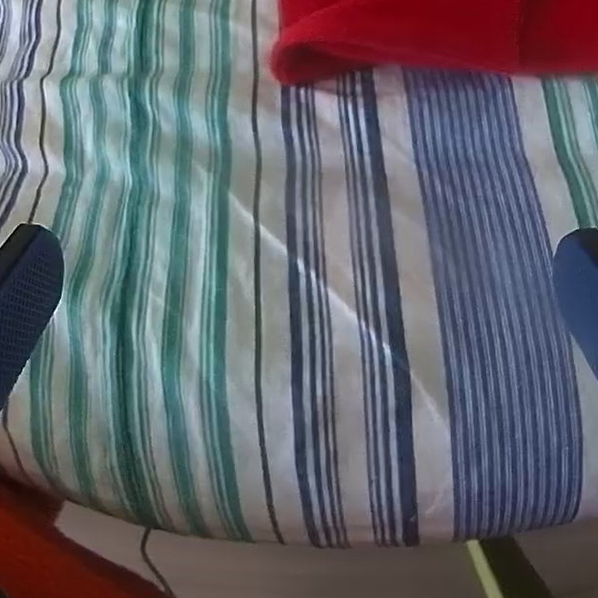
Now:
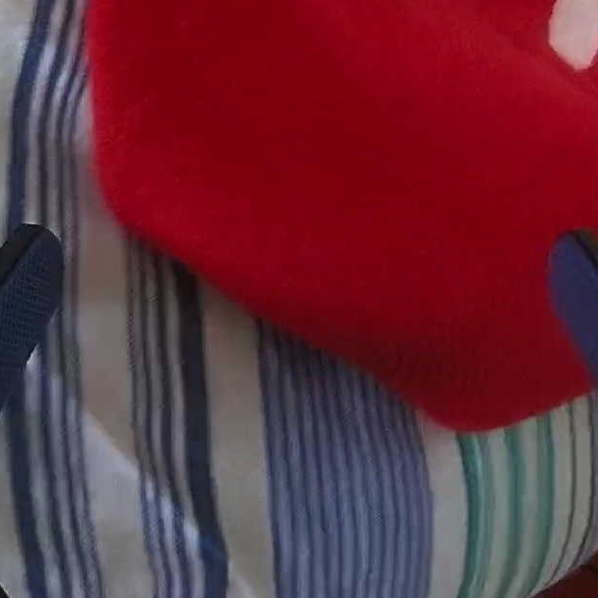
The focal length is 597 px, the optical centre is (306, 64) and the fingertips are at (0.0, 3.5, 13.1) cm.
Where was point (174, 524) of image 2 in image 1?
[378, 346]
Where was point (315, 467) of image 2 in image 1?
[472, 312]
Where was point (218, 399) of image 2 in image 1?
[403, 273]
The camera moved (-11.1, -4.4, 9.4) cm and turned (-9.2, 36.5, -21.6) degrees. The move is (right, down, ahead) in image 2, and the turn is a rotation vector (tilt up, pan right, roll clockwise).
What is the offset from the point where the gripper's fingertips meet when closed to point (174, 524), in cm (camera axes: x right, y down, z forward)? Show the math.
Same point in image 1: (378, 346)
Lens distortion: too large to triangulate
Depth ≈ 9.9 cm
Right of the camera ≈ -2.9 cm
Down from the camera ≈ 10.1 cm
From the fingertips = (right, down, depth) − fingertips = (-2.9, 10.1, 9.9) − (0.0, 3.5, 13.1) = (-2.9, 6.6, -3.2) cm
Between the fingers? no
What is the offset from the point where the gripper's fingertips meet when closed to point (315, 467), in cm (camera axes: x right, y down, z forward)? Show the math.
Same point in image 1: (472, 312)
Lens distortion: large, but it mostly cancels out here
Without the rotation = (472, 312) rotated by (9.2, -36.5, 21.6) degrees = (-3, 189)
Parallax in x = -3 − 315 = -318 px
Pixels from centre = -3 − 306 = -309 px
Depth = (focal length × move right − pixels from centre × move ahead) ÷ parallax = (597 × (-11.1) − (-309) × 9.4) ÷ (-318) = (-6626.7 − (-2904.6)) ÷ (-318) = -3722.1 ÷ (-318) = 11.7 cm
Right of the camera ≈ 0.2 cm
Down from the camera ≈ 9.5 cm
From the fingertips = (right, down, depth) − fingertips = (0.2, 9.5, 11.7) − (0.0, 3.5, 13.1) = (0.2, 6.0, -1.4) cm
Between the fingers? no
